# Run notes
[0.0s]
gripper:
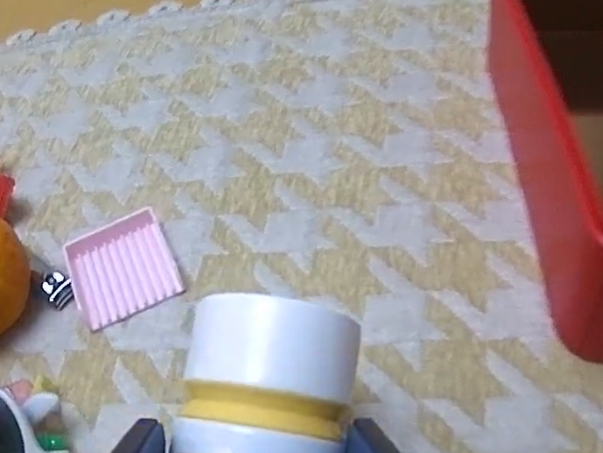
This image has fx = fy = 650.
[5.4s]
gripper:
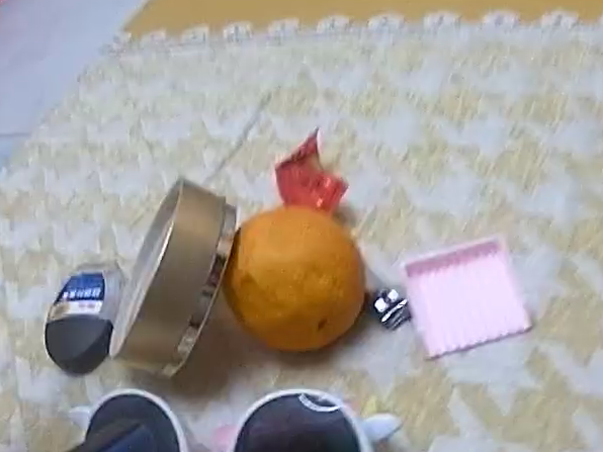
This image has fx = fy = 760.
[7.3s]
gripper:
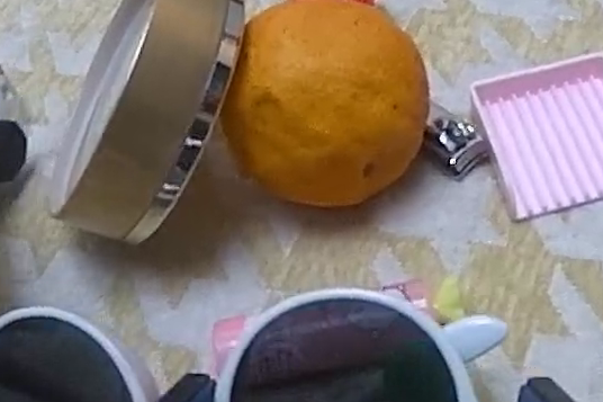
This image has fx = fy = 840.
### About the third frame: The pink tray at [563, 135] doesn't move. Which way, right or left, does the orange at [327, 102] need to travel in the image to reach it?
Right

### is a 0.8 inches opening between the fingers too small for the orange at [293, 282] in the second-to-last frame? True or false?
True

